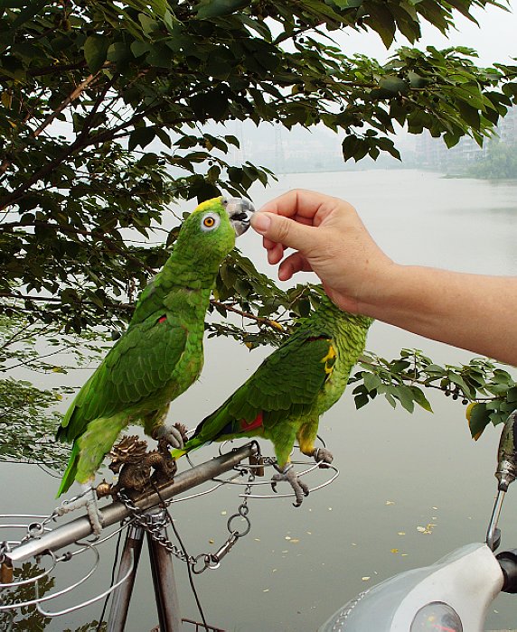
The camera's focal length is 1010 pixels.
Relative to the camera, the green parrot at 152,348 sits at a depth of 101 centimeters.
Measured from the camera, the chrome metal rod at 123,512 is 94 centimeters away.
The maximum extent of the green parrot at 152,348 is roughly 36 centimeters.
